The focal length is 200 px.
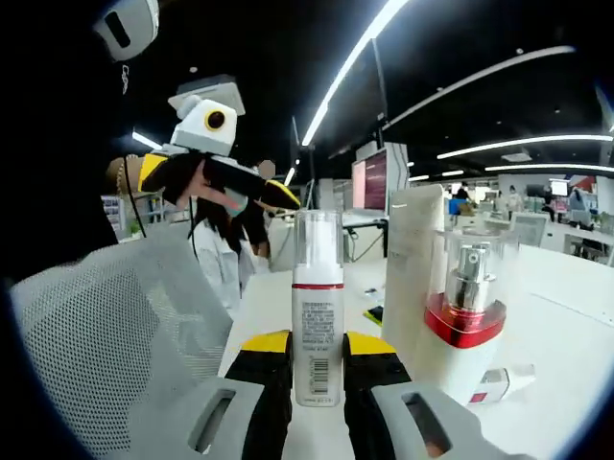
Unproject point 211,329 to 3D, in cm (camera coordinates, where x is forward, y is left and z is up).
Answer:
(25.3, 16.3, -13.6)

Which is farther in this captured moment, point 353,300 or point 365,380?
point 353,300

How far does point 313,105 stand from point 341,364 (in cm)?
374.6

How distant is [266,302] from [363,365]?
34.3 cm

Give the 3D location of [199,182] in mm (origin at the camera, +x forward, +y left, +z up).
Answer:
(221, 156, 73)

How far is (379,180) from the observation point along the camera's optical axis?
2.239ft

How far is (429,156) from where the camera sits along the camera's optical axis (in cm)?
463.4

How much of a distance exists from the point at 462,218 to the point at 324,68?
2760mm

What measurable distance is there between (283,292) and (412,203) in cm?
37.4

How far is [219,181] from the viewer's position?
22.2 centimetres

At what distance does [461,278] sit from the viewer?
0.233 ft

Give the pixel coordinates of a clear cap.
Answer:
[318,240]

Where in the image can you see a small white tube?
(502, 381)

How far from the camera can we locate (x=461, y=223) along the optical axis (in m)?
2.25

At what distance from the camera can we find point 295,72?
6.750ft

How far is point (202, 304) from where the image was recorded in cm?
26.3

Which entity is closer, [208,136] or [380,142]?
[208,136]

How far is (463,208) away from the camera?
239.9cm
